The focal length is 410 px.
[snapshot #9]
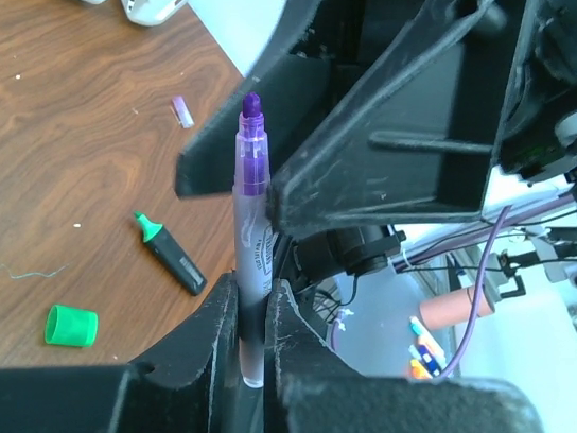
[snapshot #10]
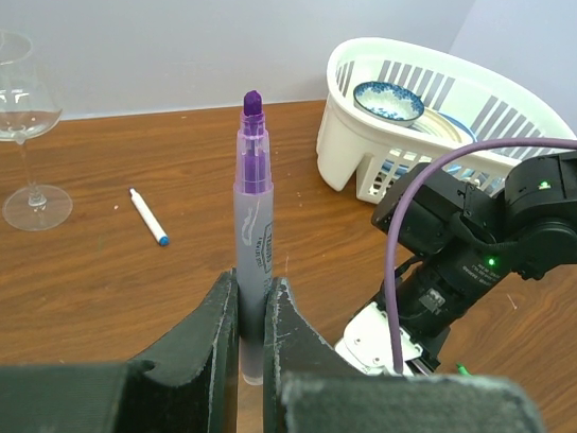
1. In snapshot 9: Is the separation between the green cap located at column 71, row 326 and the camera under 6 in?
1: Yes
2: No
2: No
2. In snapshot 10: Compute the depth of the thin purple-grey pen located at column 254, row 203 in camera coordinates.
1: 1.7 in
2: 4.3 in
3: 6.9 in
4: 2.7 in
2: 4.3 in
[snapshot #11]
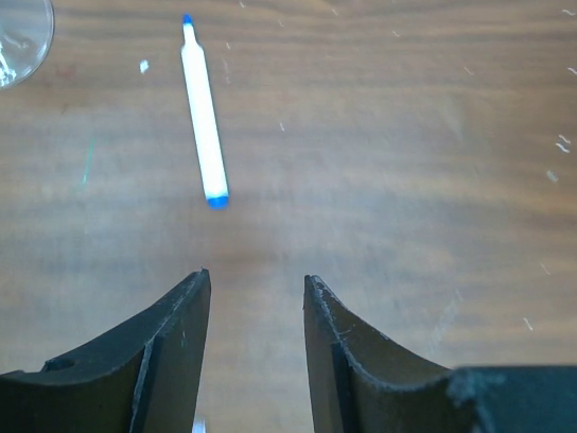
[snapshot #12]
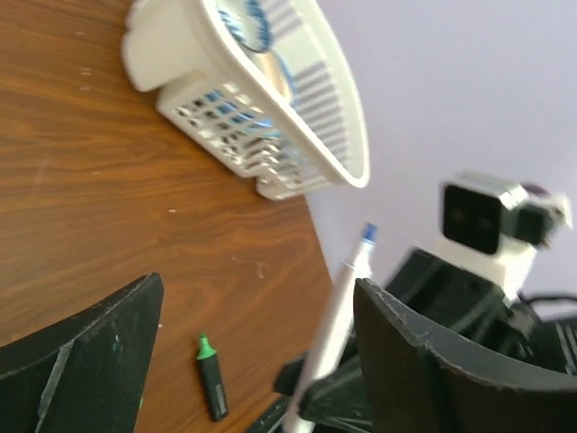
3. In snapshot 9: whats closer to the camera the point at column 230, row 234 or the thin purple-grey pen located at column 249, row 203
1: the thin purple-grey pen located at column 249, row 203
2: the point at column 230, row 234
1: the thin purple-grey pen located at column 249, row 203
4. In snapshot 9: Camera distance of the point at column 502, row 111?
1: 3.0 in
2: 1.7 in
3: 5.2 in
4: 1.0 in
3: 5.2 in
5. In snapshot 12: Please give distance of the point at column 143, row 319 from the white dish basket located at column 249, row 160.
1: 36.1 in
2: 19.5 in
2: 19.5 in
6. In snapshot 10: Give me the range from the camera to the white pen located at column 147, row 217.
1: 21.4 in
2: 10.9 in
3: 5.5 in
1: 21.4 in
